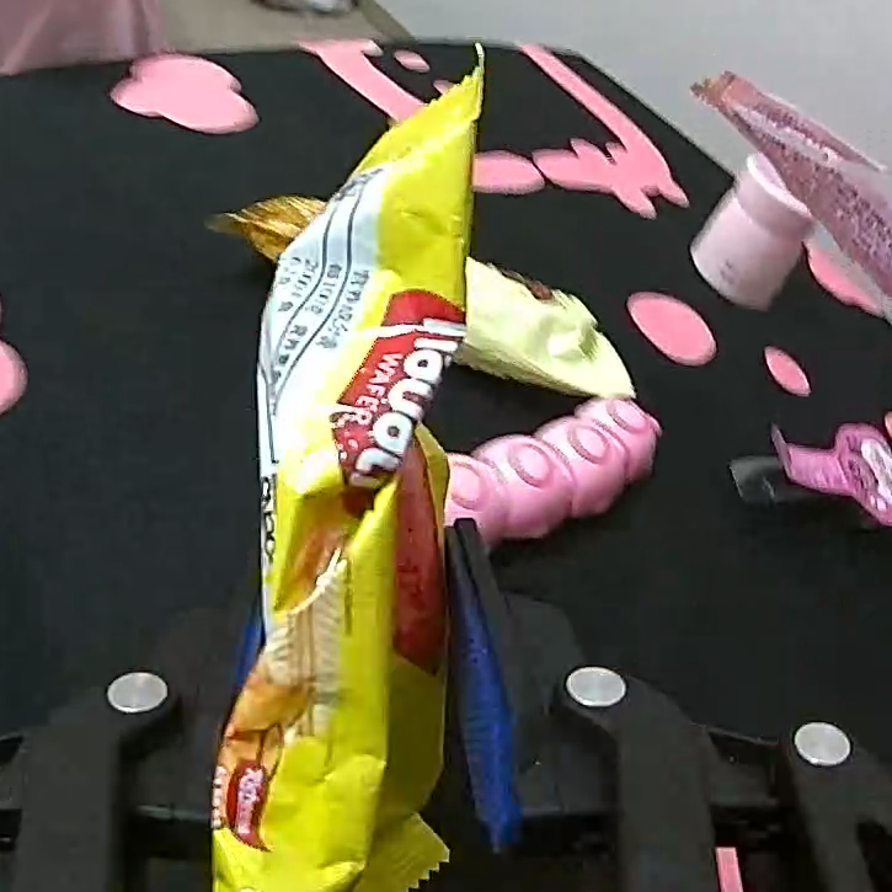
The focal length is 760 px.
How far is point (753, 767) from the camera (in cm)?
6.6
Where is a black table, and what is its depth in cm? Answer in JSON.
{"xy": [70, 199], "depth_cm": 31.3}
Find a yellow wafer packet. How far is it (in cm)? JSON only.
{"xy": [353, 470], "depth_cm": 7.6}
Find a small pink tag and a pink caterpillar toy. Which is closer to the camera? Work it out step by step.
Small pink tag: pixel (852, 470), depth ≈ 26.9 cm
Pink caterpillar toy: pixel (562, 464), depth ≈ 23.1 cm
Compare the depths: 23.1 < 26.9
Closer to the camera: pink caterpillar toy
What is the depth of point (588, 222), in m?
0.384
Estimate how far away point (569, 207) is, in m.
0.391
